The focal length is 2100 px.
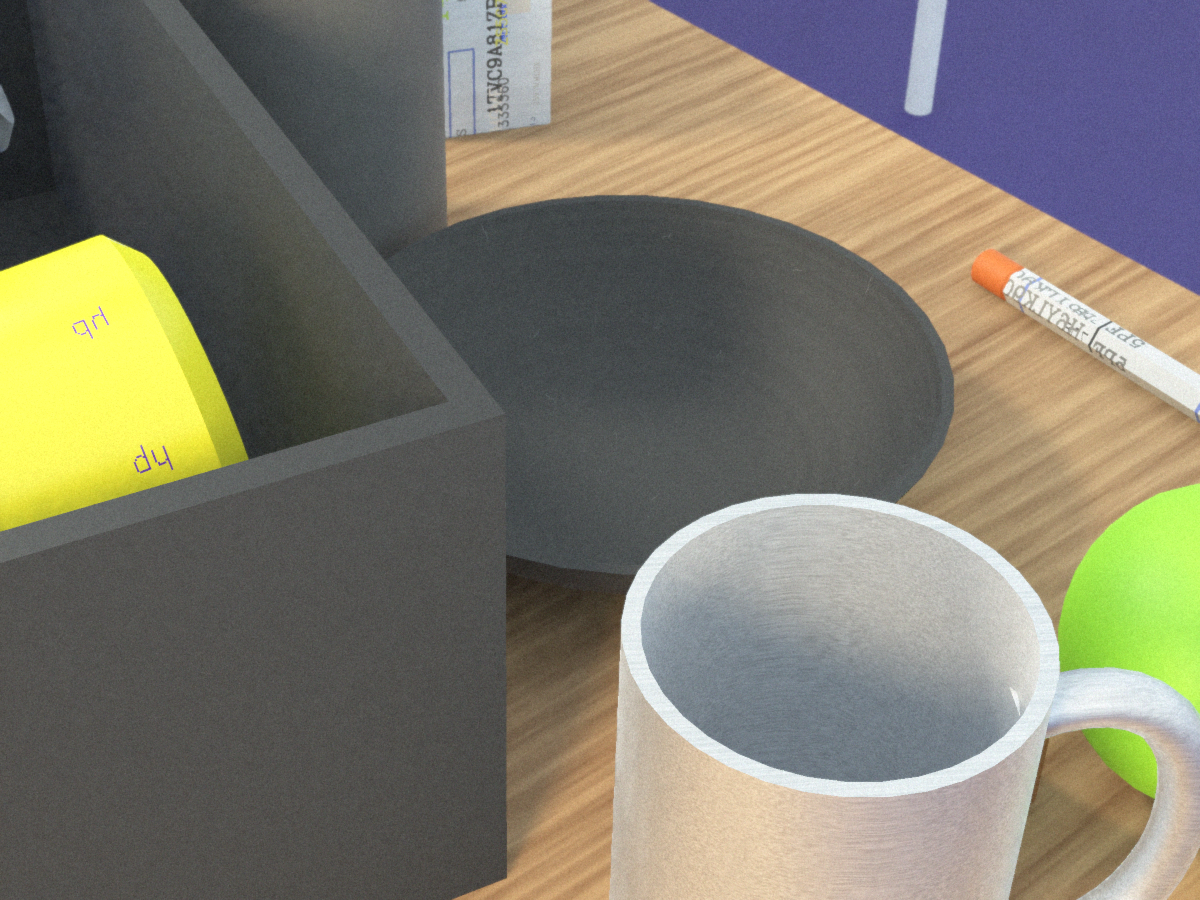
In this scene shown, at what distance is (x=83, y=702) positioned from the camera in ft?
1.139

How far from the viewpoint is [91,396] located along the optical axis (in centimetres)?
37.4

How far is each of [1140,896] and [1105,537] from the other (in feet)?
0.290

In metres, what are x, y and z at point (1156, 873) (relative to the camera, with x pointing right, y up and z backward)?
(0.099, -0.075, -0.374)

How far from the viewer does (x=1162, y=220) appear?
2055 mm

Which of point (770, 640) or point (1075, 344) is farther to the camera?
point (1075, 344)

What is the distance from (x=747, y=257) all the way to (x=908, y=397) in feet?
0.230

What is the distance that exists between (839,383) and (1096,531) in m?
0.075

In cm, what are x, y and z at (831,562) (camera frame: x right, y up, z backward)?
(4.0, -2.0, -36.6)

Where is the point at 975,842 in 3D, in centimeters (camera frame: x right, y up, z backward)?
(5.7, -6.0, -32.2)

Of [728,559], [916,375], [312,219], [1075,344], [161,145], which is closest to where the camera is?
[728,559]

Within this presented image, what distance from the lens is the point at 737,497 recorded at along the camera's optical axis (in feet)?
1.707

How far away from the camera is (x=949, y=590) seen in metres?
0.358

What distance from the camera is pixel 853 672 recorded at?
1.249 feet

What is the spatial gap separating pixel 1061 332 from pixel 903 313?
69 mm

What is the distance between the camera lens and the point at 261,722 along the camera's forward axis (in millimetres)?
370

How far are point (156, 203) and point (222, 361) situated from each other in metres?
0.046

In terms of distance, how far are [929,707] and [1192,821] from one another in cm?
4.9

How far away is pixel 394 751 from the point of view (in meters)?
0.391

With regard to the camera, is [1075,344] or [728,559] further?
[1075,344]

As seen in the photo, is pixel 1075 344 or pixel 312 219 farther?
pixel 1075 344

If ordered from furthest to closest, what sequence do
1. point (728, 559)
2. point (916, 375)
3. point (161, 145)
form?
1. point (916, 375)
2. point (161, 145)
3. point (728, 559)

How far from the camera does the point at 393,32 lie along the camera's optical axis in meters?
0.523
